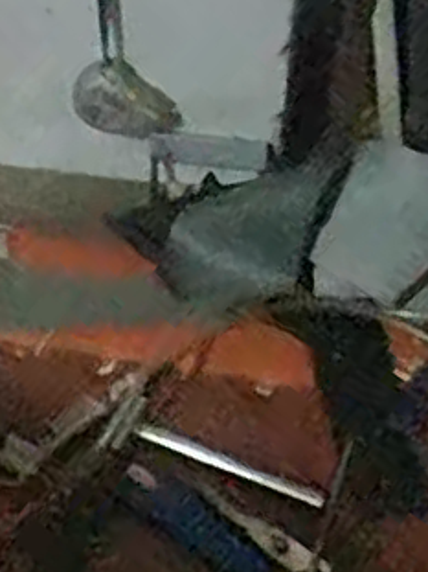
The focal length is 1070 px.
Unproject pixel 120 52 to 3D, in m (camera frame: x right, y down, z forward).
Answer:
(-0.080, -0.198, 0.890)

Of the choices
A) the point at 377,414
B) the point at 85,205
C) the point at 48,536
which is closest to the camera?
the point at 48,536

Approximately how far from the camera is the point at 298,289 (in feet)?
3.08

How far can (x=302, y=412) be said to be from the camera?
2.931 ft

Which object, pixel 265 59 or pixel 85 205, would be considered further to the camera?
pixel 85 205

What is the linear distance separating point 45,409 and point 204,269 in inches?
7.31

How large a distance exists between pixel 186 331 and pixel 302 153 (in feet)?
0.63

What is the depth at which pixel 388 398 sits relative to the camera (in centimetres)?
91.1

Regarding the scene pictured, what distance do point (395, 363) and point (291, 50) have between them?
0.920 feet

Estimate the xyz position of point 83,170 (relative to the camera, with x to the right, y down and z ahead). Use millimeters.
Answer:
(-124, -110, 1003)

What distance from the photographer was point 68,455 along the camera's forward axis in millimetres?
866

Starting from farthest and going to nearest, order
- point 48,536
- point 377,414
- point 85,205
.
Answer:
point 85,205
point 377,414
point 48,536

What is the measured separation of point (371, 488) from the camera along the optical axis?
864mm

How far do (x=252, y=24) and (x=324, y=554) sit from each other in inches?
16.61

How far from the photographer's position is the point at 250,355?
909 mm

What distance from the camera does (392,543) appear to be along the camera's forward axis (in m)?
0.83

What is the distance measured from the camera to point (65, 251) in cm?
97.4

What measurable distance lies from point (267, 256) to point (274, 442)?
0.551 feet

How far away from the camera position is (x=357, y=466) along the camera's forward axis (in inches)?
34.37

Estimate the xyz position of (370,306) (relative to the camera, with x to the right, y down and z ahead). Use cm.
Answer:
(13.6, 1.7, 94.5)

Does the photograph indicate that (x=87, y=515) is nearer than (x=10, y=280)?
Yes

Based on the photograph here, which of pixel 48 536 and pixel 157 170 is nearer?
pixel 48 536

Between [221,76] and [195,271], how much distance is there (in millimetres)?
174
